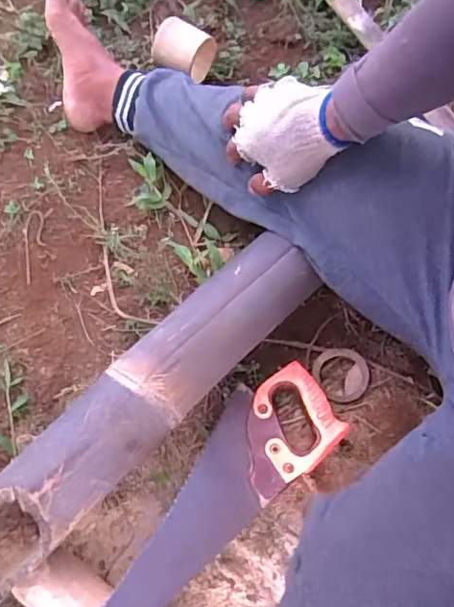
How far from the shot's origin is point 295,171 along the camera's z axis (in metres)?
0.596

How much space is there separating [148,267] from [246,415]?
0.833 ft

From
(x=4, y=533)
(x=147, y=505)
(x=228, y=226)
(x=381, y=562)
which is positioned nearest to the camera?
(x=381, y=562)

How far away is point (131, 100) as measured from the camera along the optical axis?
80.5cm

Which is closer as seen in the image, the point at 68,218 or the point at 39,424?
the point at 39,424

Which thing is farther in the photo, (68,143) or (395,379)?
(68,143)

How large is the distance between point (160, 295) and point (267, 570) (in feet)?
1.228

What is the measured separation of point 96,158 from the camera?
33.05 inches

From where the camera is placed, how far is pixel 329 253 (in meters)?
0.608

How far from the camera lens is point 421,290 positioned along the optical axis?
552 millimetres

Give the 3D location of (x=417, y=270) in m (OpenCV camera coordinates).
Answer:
(0.190, -0.033, 0.553)

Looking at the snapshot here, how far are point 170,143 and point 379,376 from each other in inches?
16.58

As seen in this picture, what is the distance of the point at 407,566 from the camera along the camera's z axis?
10.55 inches

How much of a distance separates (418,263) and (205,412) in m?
0.319

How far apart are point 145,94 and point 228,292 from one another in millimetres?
347

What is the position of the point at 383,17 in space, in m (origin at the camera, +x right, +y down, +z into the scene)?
(0.248, -0.454, 0.894)

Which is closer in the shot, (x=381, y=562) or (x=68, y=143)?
(x=381, y=562)

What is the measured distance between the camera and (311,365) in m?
0.706

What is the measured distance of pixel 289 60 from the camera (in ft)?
2.898

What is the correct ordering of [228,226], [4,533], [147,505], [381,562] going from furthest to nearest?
[228,226] → [147,505] → [4,533] → [381,562]

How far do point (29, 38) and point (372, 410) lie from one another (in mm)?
804

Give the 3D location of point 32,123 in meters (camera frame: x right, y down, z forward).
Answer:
(-0.314, -0.289, 0.875)

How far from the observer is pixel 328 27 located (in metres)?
0.903
